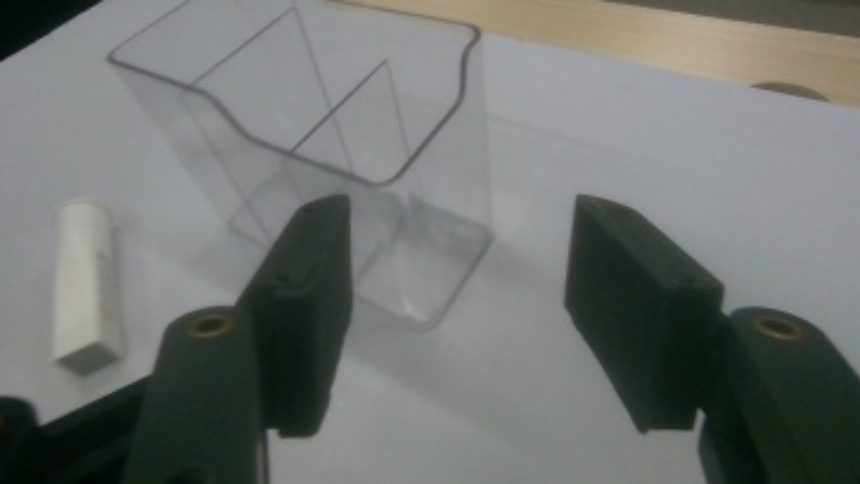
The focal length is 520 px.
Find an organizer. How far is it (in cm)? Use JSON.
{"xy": [311, 96], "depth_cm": 22.9}
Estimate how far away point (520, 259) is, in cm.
22.3
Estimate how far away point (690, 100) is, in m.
0.272
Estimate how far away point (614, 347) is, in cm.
8.2
